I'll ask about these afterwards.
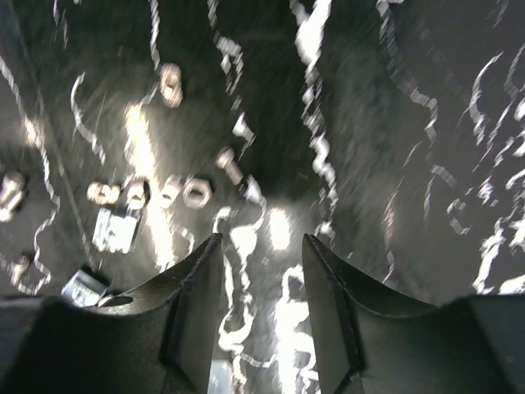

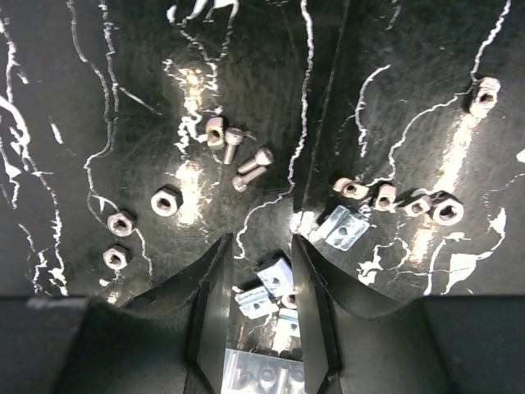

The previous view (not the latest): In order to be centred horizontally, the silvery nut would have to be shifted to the right.
